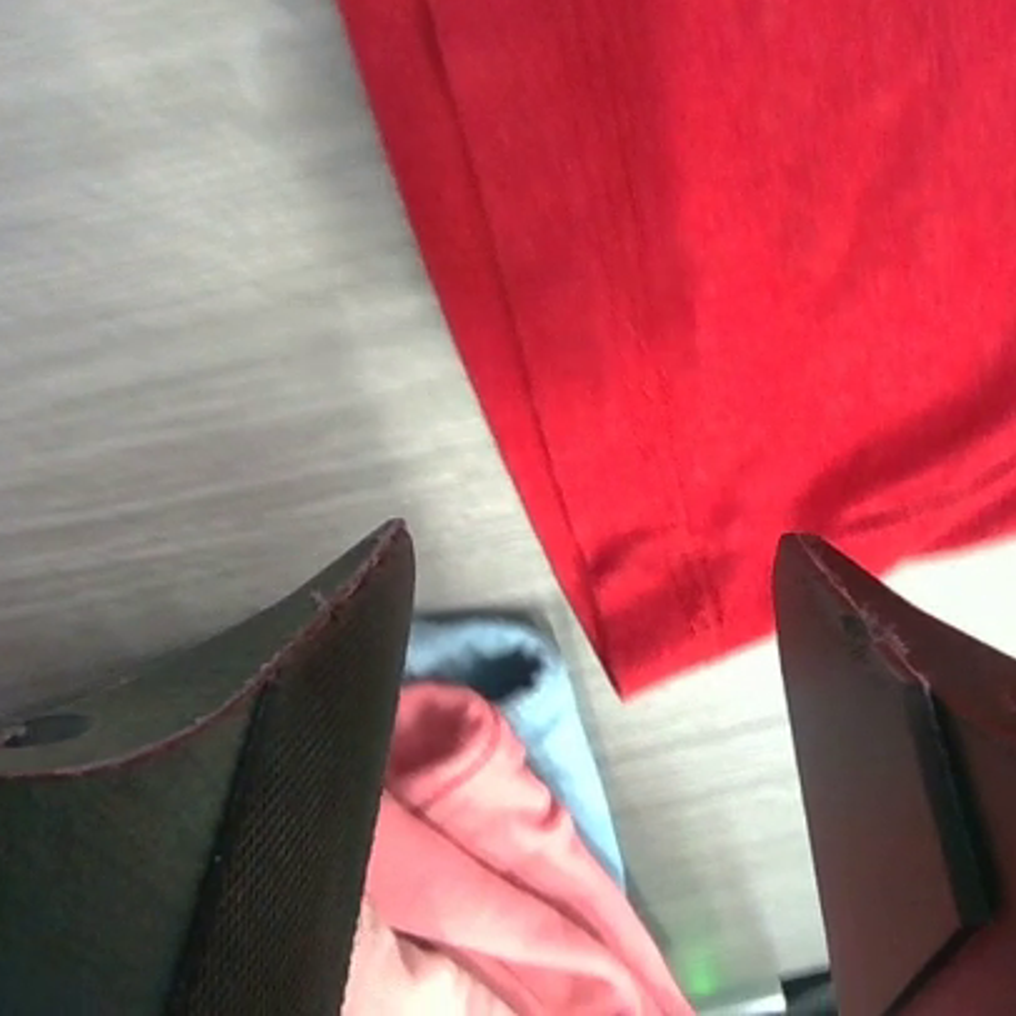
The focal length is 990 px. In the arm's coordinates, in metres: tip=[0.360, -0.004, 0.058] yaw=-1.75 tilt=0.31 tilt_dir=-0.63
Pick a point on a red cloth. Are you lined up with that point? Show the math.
Red cloth: pixel (897, 183)
Spot straight below the gripper: (571, 391)
Gap right in the image ≈ 0.056 m
Gap up in the image ≈ 0.039 m
Image right, in the arm's axes = (cos(yaw), sin(yaw)) = (cos(-1.75), sin(-1.75)) = (-0.178, -0.984)
Image up, in the arm's axes = (-sin(yaw), cos(yaw)) = (0.984, -0.178)
Move = gap right × image right + gap up × image up = 0.056 × (-0.178, -0.984) + 0.039 × (0.984, -0.178) = (0.028, -0.062) m
Goal = tip + move = (0.360, -0.004) + (0.028, -0.062) = (0.388, -0.066) m
Length of the move = √(0.028² + (-0.062)²) = 0.068 m
Lined up (within 0.02 m)? 0.068 ≥ 0.02, so no
